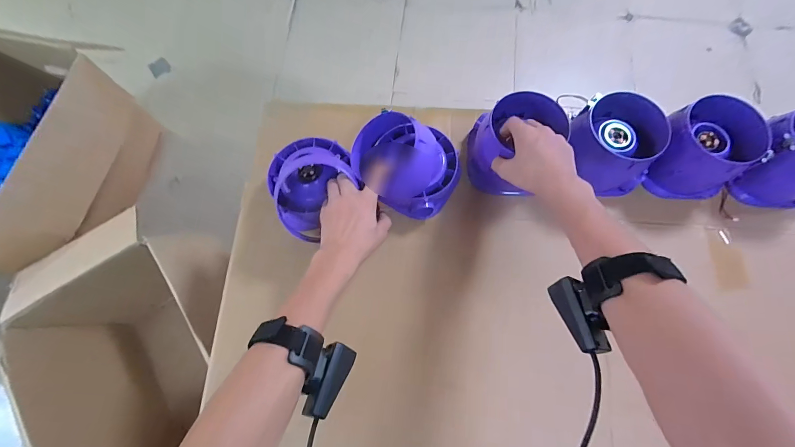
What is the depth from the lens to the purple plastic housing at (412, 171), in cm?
50.1
